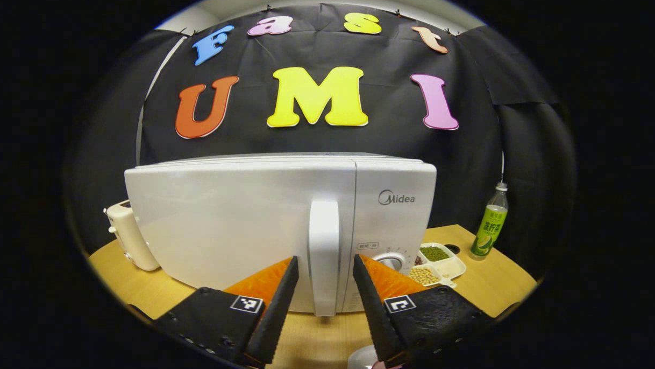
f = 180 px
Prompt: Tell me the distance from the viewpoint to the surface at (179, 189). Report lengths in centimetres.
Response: 12.0 centimetres

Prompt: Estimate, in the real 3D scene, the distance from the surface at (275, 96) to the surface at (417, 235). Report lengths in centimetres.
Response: 59.7 centimetres

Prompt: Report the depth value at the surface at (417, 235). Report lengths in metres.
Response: 0.130 metres

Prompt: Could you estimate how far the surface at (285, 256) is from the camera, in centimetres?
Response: 13.4 centimetres

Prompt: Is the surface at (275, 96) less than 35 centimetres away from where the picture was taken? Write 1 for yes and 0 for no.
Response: 0

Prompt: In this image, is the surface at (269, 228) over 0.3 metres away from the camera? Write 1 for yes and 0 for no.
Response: 0

